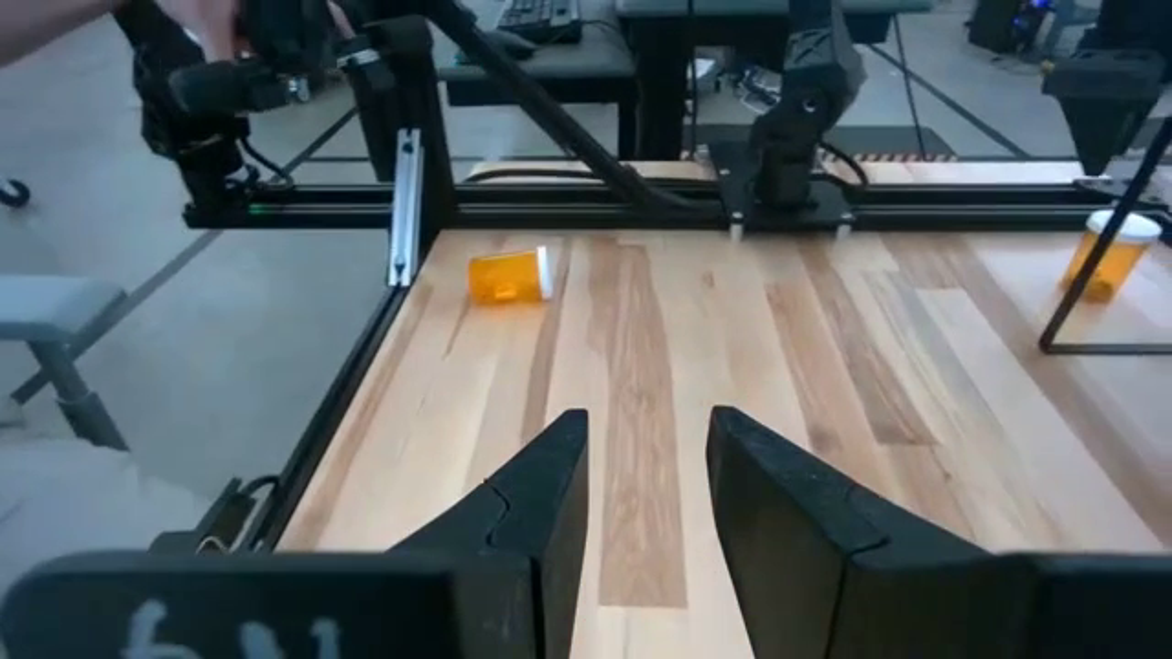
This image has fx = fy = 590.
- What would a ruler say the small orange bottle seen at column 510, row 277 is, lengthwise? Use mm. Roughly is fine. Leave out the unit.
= 72
